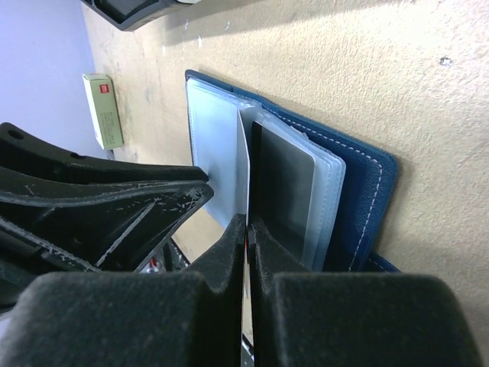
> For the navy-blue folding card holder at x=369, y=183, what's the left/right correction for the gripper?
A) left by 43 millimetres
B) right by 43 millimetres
B
